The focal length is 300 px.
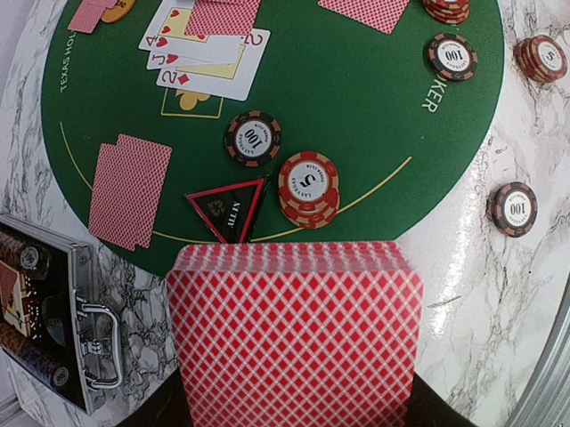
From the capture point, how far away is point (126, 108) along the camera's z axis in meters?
0.231

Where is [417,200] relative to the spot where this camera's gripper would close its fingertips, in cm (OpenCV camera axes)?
(8.8, -6.6, 10.6)

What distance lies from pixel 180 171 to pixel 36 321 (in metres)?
0.278

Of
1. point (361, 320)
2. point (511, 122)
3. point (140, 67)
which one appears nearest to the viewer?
point (361, 320)

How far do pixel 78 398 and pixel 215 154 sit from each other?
0.318m

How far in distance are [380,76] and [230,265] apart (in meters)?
0.187

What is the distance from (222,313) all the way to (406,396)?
0.053 m

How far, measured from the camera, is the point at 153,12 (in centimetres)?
22.0

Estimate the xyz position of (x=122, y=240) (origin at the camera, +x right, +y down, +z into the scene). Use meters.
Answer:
(-0.151, 0.019, 0.241)

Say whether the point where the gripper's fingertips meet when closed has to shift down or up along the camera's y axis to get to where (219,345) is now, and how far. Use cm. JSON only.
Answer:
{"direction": "up", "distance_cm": 2.2}

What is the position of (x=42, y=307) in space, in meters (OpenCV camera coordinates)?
(-0.291, 0.103, 0.259)

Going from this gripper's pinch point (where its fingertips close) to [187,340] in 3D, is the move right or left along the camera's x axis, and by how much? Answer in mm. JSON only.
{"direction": "left", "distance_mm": 27}

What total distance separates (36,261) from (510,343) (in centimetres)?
48.1

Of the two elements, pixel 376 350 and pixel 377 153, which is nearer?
pixel 376 350

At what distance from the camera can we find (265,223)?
0.218m

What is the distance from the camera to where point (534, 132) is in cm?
17.7

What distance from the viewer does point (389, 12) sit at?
0.614 feet

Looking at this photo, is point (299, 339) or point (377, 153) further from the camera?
point (377, 153)

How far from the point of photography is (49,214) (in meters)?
0.262

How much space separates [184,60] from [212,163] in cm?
9.6

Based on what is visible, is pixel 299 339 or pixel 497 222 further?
pixel 497 222

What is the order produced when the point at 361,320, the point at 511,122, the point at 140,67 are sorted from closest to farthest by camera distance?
the point at 361,320 → the point at 511,122 → the point at 140,67

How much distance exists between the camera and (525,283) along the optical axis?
0.620 feet

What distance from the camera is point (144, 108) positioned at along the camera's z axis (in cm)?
22.8

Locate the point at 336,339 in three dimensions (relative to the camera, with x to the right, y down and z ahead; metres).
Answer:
(0.011, 0.028, 0.066)

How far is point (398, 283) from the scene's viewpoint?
64mm

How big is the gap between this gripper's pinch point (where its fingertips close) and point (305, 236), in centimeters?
12.9
